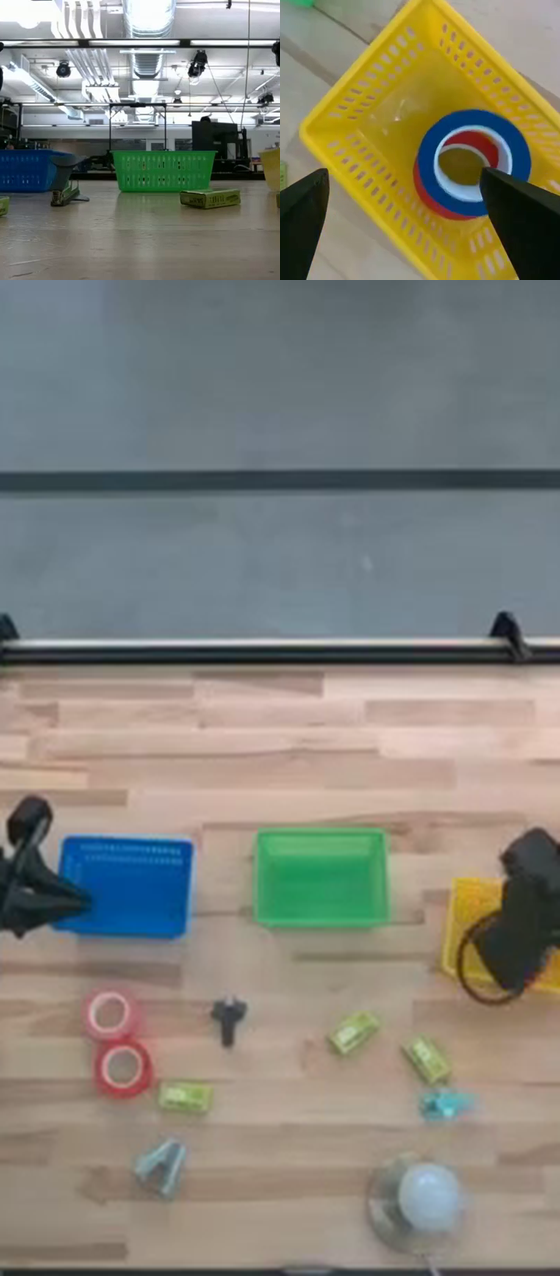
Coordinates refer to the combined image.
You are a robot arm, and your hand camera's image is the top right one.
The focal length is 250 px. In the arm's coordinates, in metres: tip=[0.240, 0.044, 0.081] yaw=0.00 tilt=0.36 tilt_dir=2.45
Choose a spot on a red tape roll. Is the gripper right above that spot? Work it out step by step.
Red tape roll: pixel (443, 209)
Where the gripper would land: (427, 159)
Offset right in the picture ~ 0.011 m
Offset up in the picture ~ -0.033 m
Picture right, in the arm's axes = (cos(yaw), sin(yaw)) = (cos(0.00), sin(0.00)) = (1.000, 0.000)
Picture up, in the arm's axes = (-sin(yaw), cos(yaw)) = (0.000, 1.000)
Move = offset right * picture right + offset up * picture up = 0.011 * (1.000, 0.000) + (-0.033) * (0.000, 1.000) = (0.011, -0.033) m
New position = tip + move = (0.240, 0.044) + (0.011, -0.033) = (0.251, 0.011) m
Length of the move = sqrt(0.011**2 + (-0.033)**2) = 0.035 m
Lined up (within 0.02 m)? 0.035 >= 0.02, so no
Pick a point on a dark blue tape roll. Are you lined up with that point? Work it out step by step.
Dark blue tape roll: pixel (474, 167)
Where the gripper would land: (427, 159)
Offset right in the picture ~ 0.031 m
Offset up in the picture ~ -0.014 m
Picture right, in the arm's axes = (cos(yaw), sin(yaw)) = (cos(0.00), sin(0.00)) = (1.000, 0.000)
Picture up, in the arm's axes = (-sin(yaw), cos(yaw)) = (0.000, 1.000)
Move = offset right * picture right + offset up * picture up = 0.031 * (1.000, 0.000) + (-0.014) * (0.000, 1.000) = (0.031, -0.014) m
New position = tip + move = (0.240, 0.044) + (0.031, -0.014) = (0.271, 0.030) m
Length of the move = sqrt(0.031**2 + (-0.014)**2) = 0.034 m
Lined up (within 0.02 m)? 0.034 >= 0.02, so no
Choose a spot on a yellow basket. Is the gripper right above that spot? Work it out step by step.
Yellow basket: pixel (373, 109)
Where the gripper would land: (427, 159)
Offset right in the picture ~ -0.048 m
Offset up in the picture ~ 0.029 m
Picture right, in the arm's axes = (cos(yaw), sin(yaw)) = (cos(0.00), sin(0.00)) = (1.000, 0.000)
Picture up, in the arm's axes = (-sin(yaw), cos(yaw)) = (0.000, 1.000)
Move = offset right * picture right + offset up * picture up = -0.048 * (1.000, 0.000) + 0.029 * (0.000, 1.000) = (-0.048, 0.029) m
New position = tip + move = (0.240, 0.044) + (-0.048, 0.029) = (0.192, 0.073) m
Length of the move = sqrt((-0.048)**2 + 0.029**2) = 0.056 m
Lined up (within 0.02 m)? 0.056 >= 0.02, so no
